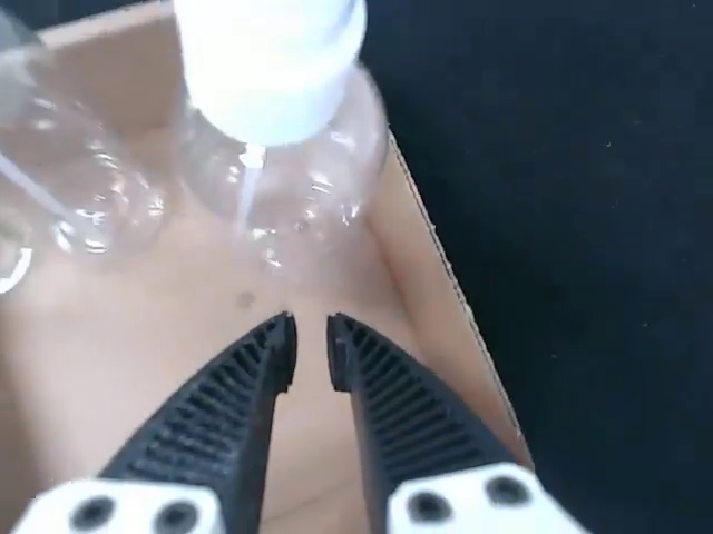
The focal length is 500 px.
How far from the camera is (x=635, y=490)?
19.1 centimetres

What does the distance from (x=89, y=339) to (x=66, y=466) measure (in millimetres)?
44

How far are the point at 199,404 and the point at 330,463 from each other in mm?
98

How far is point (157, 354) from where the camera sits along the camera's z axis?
183 mm

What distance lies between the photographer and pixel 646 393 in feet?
0.632

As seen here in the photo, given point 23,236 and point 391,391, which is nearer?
point 391,391

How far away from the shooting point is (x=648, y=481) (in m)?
0.192

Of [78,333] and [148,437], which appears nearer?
[148,437]

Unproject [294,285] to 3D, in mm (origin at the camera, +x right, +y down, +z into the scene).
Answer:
(-21, 9, 190)

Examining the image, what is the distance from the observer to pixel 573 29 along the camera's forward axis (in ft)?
0.704

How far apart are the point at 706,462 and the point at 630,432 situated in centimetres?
3.1

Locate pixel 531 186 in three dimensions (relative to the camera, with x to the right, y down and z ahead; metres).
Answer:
(0.073, -0.031, 0.205)

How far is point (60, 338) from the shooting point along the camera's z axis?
18.2 centimetres

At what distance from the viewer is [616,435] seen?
0.636 ft

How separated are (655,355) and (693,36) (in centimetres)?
13.9

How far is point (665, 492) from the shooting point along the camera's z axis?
18.9cm
